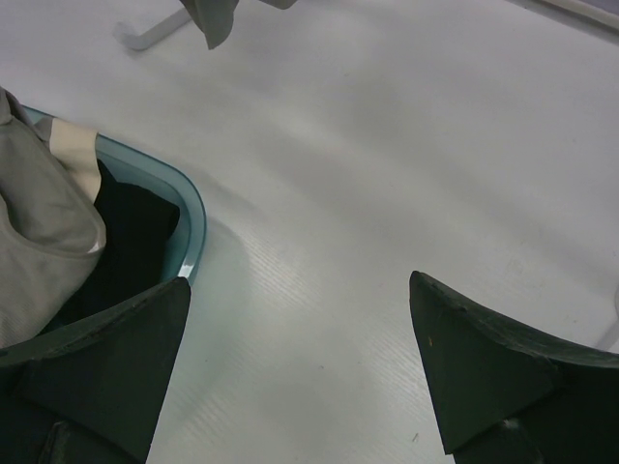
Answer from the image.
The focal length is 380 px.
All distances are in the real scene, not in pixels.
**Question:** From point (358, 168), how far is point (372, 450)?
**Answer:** ~25.3 cm

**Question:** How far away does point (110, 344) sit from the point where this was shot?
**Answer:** ~9.1 cm

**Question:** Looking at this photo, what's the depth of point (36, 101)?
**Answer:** ~45.7 cm

